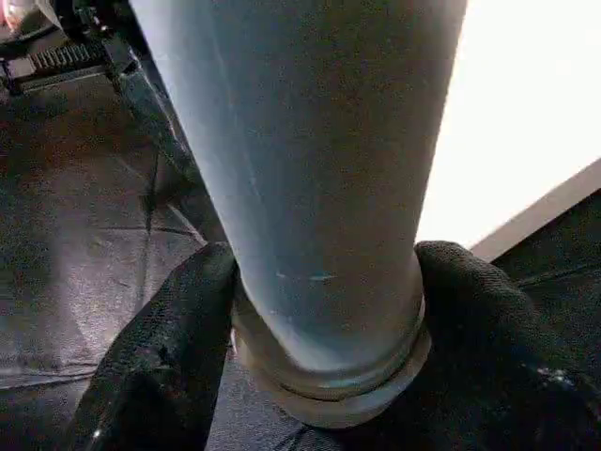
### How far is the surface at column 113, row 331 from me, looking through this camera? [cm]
Its depth is about 16.3 centimeters.

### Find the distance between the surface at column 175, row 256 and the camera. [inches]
Its depth is about 7.3 inches.

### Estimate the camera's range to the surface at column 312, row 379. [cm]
9.3 centimeters or so.

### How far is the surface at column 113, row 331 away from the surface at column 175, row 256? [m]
0.044 meters or so.

